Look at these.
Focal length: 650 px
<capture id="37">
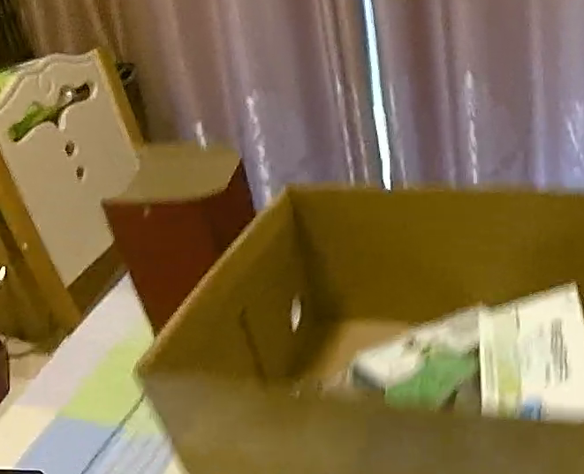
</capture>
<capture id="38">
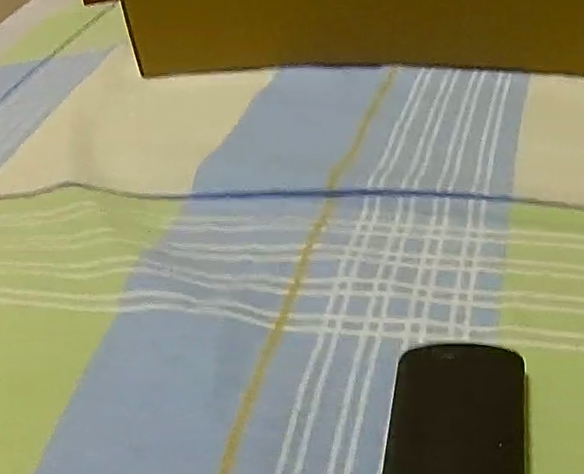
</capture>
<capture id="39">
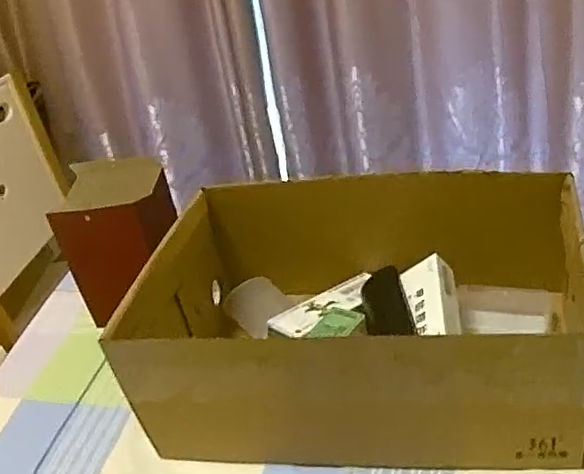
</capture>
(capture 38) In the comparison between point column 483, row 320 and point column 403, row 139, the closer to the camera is point column 483, row 320.
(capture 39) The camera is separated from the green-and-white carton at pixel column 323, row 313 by 2 feet.
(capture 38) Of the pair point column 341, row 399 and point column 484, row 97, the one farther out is point column 484, row 97.
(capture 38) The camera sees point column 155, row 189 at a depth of 1 foot.
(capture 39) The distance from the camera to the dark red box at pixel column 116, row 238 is 2 feet.
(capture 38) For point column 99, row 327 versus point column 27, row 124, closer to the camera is point column 99, row 327.
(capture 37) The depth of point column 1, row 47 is 6 feet.
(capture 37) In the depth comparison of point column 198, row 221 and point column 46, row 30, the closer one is point column 198, row 221.
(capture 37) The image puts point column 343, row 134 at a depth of 5 feet.
